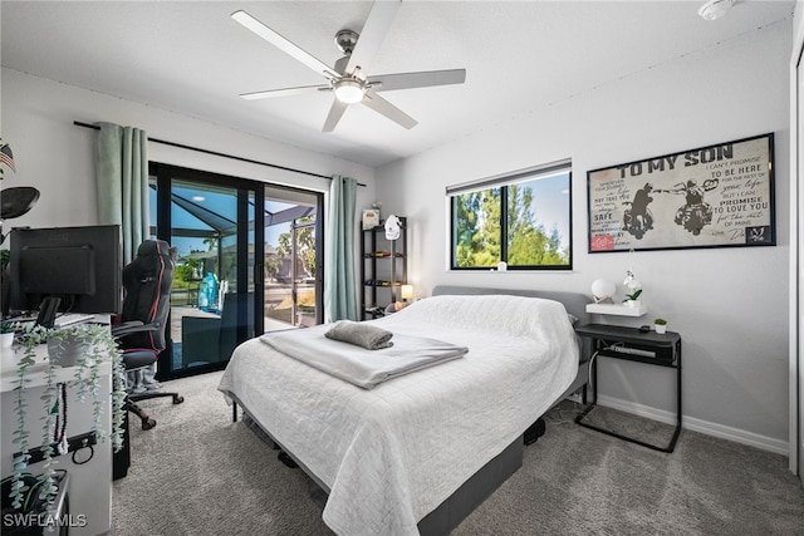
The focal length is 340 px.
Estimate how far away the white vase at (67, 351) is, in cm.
121.3
